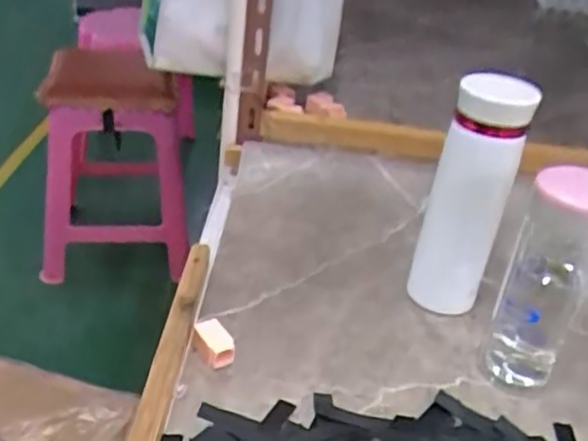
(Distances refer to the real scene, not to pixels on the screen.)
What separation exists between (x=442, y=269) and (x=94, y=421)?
0.41 metres

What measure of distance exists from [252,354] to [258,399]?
1.88 inches

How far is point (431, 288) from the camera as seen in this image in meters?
0.73

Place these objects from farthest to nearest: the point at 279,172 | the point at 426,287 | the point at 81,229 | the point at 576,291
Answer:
the point at 81,229
the point at 279,172
the point at 426,287
the point at 576,291

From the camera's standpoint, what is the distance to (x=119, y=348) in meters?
1.69

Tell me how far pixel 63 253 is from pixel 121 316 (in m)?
0.21

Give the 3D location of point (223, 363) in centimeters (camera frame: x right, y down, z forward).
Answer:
(-5.8, 11.8, 57.2)

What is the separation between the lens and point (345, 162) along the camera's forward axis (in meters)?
0.90

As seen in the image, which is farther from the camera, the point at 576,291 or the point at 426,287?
the point at 426,287

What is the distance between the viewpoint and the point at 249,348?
0.59 metres

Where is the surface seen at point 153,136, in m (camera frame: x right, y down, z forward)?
(-0.324, -0.195, 1.589)

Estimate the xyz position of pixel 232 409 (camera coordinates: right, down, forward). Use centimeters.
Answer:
(-4.8, 14.8, 54.3)

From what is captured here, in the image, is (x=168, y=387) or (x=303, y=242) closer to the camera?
(x=168, y=387)

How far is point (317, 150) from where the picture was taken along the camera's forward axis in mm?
906

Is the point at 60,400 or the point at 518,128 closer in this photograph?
the point at 518,128

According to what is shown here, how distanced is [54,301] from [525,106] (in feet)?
4.61

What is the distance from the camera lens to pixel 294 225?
81.2 centimetres

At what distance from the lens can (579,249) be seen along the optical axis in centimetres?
54.4

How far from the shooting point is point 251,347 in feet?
1.96

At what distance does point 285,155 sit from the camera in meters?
0.91

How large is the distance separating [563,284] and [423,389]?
0.14m

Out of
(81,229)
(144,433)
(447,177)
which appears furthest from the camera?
(81,229)

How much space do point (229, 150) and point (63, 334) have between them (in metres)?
1.04
